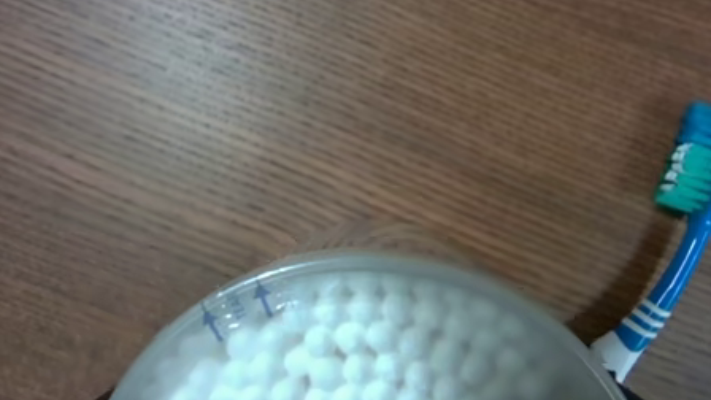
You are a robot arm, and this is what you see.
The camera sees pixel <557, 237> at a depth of 14.9 centimetres.
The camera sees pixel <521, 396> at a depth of 7.5 centimetres.
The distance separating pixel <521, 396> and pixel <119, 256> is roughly 12.8 centimetres.
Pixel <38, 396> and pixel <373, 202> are 12.1 centimetres apart.
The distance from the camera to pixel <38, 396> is 16.2 centimetres.
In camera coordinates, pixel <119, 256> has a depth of 15.8 centimetres.
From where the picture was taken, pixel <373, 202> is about 15.2 centimetres away.
